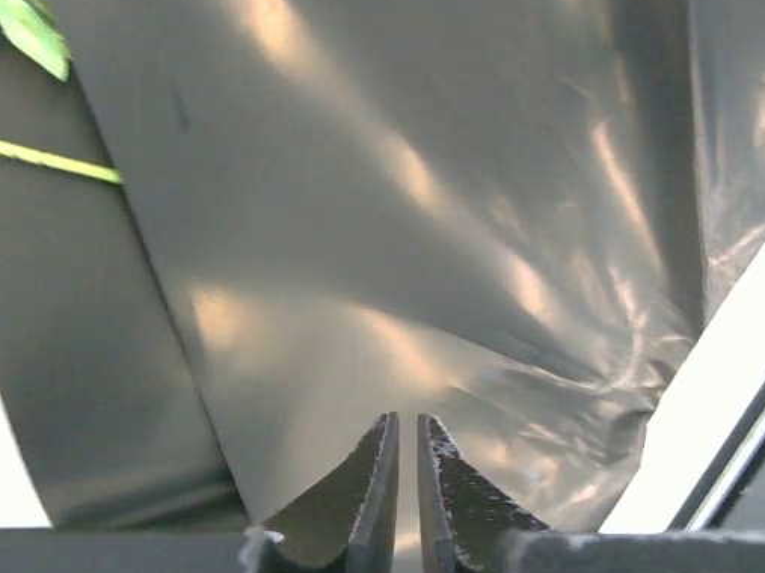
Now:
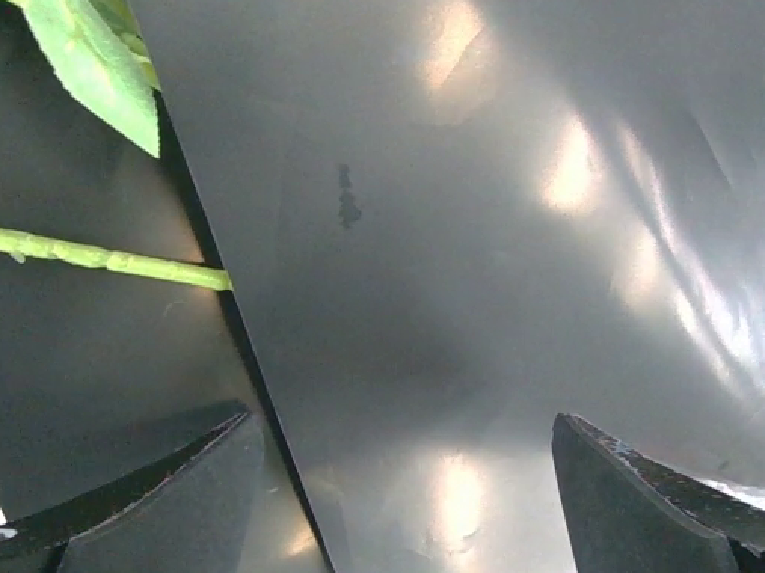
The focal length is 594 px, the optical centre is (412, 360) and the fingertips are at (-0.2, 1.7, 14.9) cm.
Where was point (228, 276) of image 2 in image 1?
[117, 170]
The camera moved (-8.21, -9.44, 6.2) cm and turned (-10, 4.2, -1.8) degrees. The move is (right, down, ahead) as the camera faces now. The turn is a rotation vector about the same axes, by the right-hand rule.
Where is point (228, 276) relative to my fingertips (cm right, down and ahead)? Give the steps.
Match in image 1: (117, 170)
Lens distortion: small
Without the rotation = (117, 170) rotated by (10, -4.2, 1.8) degrees = (43, 25)
Parallax in y = 25 - 276 = -251 px
Pixels from centre = 25 - 360 = -335 px
Depth = (focal length * move down - pixels from centre * move ahead) / parallax = (594 * (-9.44) - (-335) * 6.2) / (-251) = (-5607.36 - (-2077)) / (-251) = -3530.36 / (-251) = 14.1 cm
Right of the camera = (x - centre x) * depth / focal length = (228 - 412) * 14.1 / 594 = -4.4 cm
Down from the camera = (y - centre y) * depth / focal length = (276 - 360) * 14.1 / 594 = -2.0 cm
Offset = (right, down, depth) - fingertips = (-4.4, -2.0, 14.1) - (-0.2, 1.7, 14.9) = (-4.2, -3.7, -0.8) cm
Between the fingers? no
